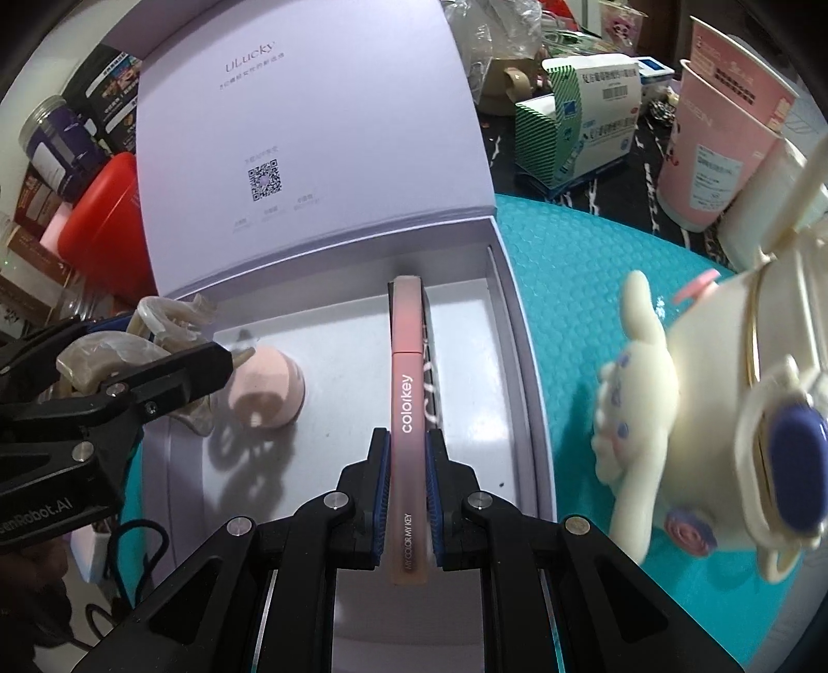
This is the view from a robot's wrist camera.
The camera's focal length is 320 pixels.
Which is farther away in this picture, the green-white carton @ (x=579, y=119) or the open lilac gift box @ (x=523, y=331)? green-white carton
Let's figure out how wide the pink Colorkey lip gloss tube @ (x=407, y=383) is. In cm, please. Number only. 1.3
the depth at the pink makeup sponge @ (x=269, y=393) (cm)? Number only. 17.0
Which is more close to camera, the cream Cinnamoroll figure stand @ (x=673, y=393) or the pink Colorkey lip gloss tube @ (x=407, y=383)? cream Cinnamoroll figure stand
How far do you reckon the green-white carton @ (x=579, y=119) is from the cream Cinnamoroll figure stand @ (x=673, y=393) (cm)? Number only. 18.6
